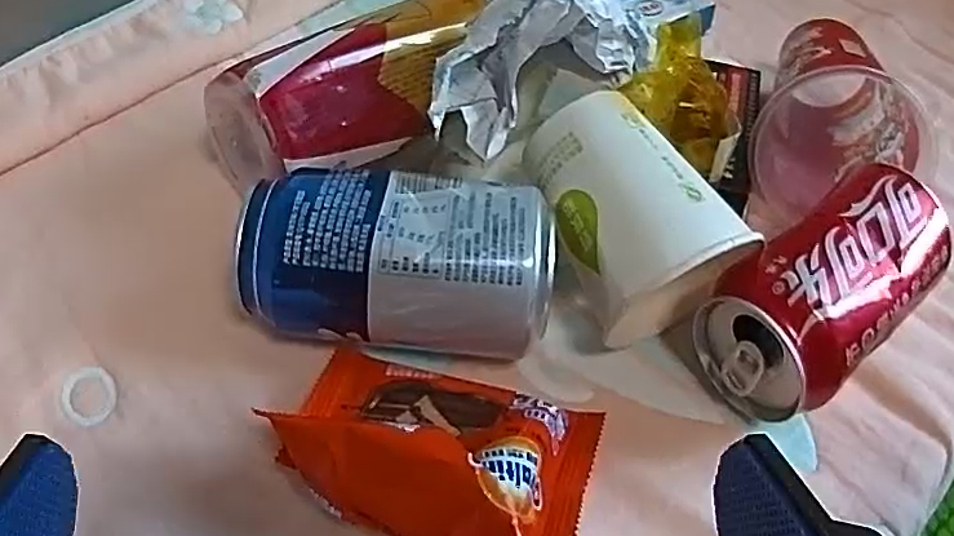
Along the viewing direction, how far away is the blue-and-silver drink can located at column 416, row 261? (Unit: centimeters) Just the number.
27.0
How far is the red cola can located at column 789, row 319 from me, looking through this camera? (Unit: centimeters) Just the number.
24.6
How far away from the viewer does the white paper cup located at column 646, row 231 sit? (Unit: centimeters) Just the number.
27.0
